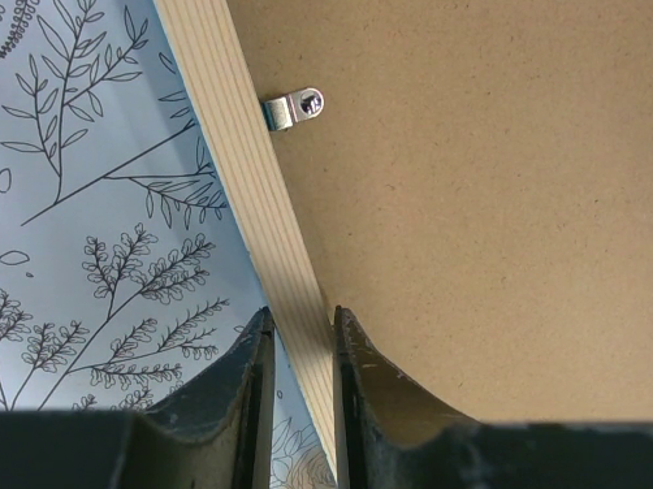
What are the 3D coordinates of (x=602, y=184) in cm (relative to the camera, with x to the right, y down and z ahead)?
(9.0, -2.0, 16.8)

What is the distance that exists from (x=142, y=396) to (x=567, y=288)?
0.147m

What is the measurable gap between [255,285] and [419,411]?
88 mm

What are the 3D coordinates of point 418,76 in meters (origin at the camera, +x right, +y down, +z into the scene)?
(0.024, -0.045, 0.138)

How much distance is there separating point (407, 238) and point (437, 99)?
0.041m

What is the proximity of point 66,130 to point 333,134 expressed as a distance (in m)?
0.068

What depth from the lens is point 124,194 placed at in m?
0.135

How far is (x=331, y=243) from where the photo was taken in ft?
0.484

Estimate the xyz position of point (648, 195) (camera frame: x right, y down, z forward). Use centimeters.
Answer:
(11.0, -1.7, 17.6)

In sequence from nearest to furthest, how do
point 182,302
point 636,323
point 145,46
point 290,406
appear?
1. point 145,46
2. point 182,302
3. point 290,406
4. point 636,323

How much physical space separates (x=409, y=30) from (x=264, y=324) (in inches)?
3.31

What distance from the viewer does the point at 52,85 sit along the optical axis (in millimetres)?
121

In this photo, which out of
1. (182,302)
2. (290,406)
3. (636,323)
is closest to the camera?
(182,302)

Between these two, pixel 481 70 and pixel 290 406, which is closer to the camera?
pixel 481 70

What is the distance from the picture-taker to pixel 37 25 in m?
0.116

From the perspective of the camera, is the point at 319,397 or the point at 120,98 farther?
the point at 319,397

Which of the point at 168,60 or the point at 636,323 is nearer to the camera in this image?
the point at 168,60

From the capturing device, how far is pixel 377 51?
13.2cm

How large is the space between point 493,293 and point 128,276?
0.379 ft

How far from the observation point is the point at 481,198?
0.514 feet

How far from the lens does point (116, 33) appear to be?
0.122m

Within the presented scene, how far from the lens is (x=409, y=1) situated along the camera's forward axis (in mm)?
130

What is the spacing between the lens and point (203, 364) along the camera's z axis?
159mm
